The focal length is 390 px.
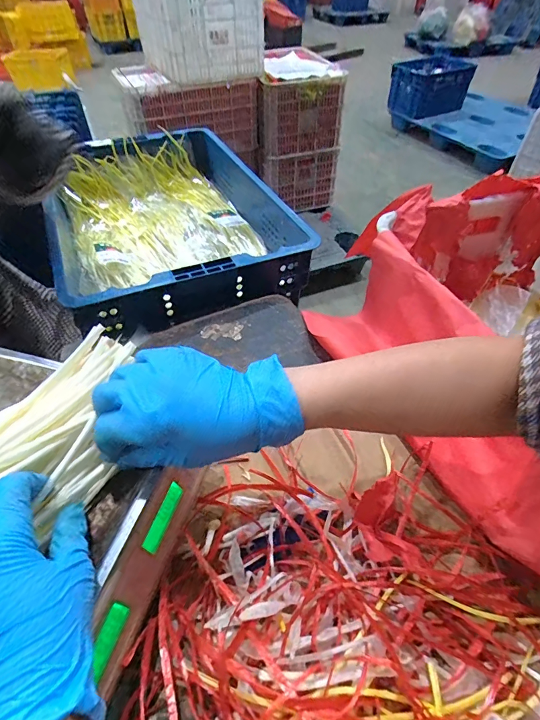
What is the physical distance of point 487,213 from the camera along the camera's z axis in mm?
704

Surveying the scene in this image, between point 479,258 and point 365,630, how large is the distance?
70.3 cm

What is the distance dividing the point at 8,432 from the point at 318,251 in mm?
1904

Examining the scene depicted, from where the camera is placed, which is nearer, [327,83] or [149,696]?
[149,696]

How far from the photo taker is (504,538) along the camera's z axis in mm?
342

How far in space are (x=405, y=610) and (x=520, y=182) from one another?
693 millimetres

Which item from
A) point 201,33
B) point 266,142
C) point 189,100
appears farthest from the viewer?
point 266,142

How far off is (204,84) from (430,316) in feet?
5.237

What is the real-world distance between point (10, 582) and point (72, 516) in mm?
65

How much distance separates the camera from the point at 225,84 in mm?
1644

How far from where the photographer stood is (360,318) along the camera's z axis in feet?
2.249

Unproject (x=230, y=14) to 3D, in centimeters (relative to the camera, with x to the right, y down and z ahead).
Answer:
(-14.3, -125.6, 141.5)

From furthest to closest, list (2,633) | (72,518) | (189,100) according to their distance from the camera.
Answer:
(189,100), (72,518), (2,633)

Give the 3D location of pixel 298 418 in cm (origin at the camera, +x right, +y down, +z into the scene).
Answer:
(2.0, 4.0, 26.7)

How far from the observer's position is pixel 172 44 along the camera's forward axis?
4.726 feet

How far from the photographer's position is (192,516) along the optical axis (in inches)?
14.54

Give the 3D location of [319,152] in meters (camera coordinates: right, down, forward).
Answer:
(0.250, -1.048, 1.970)

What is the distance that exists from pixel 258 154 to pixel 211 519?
1972mm

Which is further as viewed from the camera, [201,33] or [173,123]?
[173,123]

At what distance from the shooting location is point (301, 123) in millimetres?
1828

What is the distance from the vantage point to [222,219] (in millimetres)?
812

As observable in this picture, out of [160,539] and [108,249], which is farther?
[108,249]

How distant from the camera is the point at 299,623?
0.975 feet
